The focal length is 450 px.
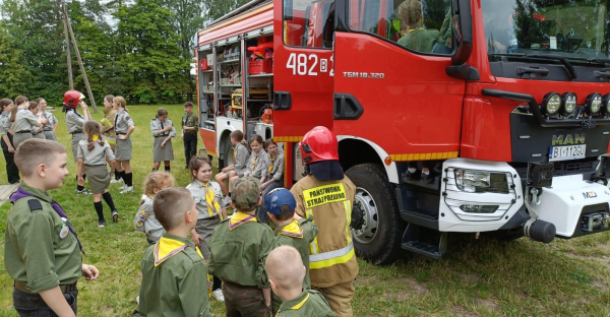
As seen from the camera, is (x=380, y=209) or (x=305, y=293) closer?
(x=305, y=293)

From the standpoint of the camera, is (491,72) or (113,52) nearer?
(491,72)

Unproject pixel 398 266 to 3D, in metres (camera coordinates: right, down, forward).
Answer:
(0.98, 1.14, 4.74)

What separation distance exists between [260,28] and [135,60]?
40.6 meters

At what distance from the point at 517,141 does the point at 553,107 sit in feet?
1.32

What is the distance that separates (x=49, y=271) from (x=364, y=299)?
2.69m

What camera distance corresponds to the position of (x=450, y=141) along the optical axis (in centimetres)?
384

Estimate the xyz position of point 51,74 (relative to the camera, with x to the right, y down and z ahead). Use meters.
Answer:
(-25.37, -8.39, 45.06)

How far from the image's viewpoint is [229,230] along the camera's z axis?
2.74 meters

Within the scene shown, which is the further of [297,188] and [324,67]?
[324,67]

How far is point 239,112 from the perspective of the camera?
316 inches

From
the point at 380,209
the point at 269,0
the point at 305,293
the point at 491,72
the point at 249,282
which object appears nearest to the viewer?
the point at 305,293

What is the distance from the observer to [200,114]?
1002 centimetres

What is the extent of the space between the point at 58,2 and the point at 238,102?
46377 millimetres

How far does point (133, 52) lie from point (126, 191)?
133 feet

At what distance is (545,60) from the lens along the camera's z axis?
3.80m

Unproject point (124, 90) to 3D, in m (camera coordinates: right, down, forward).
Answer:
(-17.28, -6.48, 43.16)

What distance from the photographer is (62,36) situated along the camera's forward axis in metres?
46.4

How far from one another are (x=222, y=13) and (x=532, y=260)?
44.3 m

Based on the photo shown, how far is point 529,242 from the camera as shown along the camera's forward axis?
5.55 m

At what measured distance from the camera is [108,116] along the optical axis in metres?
8.45

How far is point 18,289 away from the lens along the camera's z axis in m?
2.33

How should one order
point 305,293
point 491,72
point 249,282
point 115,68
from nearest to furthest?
point 305,293 < point 249,282 < point 491,72 < point 115,68
